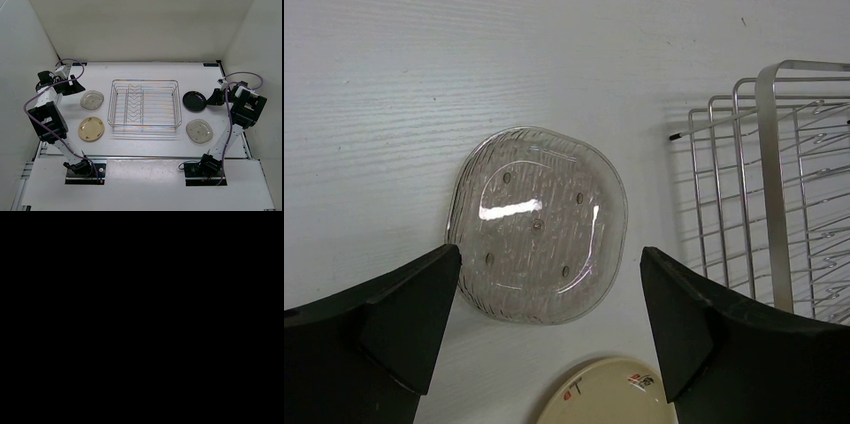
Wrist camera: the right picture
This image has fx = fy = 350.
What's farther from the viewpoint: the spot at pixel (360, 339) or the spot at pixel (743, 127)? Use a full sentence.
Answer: Measured from the camera, the farther of the spot at pixel (360, 339) and the spot at pixel (743, 127) is the spot at pixel (743, 127).
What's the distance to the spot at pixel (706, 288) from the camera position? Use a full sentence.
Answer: From the lens, the spot at pixel (706, 288) is about 9 centimeters away.
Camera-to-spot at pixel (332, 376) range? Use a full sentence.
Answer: The camera sees the spot at pixel (332, 376) at a depth of 7 centimeters.
